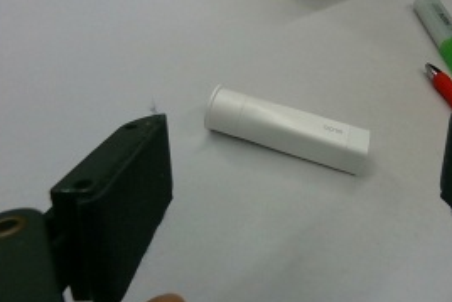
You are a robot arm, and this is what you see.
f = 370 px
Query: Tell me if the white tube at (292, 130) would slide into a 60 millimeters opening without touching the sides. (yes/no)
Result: yes
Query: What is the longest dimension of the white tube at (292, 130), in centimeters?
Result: 8.8 centimeters
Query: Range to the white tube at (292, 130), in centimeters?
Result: 19.5 centimeters
